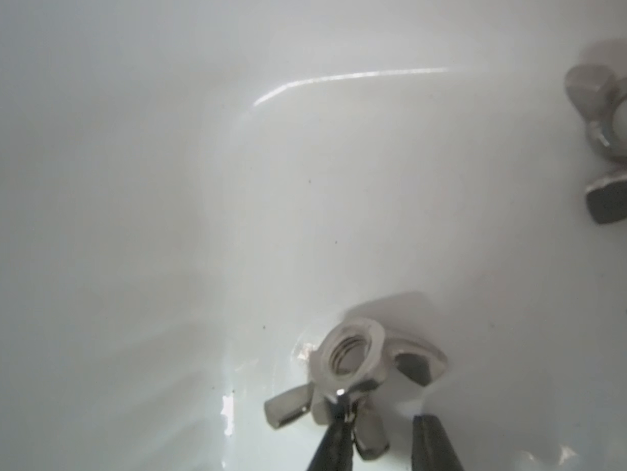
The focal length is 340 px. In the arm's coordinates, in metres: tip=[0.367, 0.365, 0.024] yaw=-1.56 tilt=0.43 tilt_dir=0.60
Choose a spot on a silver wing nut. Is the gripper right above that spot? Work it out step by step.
Silver wing nut: pixel (349, 371)
Where the gripper would land: (361, 427)
Error right in the image ≈ -0.004 m
Error up in the image ≈ 0.013 m
Image right, in the arm's axes = (cos(yaw), sin(yaw)) = (cos(-1.56), sin(-1.56)) = (0.011, -1.000)
Image up, in the arm's axes = (-sin(yaw), cos(yaw)) = (1.000, 0.011)
Move = error right × image right + error up × image up = -0.004 × (0.011, -1.000) + 0.013 × (1.000, 0.011) = (0.013, 0.004) m
Target = tip + move = (0.367, 0.365) + (0.013, 0.004) = (0.380, 0.369) m
Distance to move = √(0.013² + 0.004²) = 0.014 m
Lined up (within 0.02 m)? 0.014 < 0.02, so yes
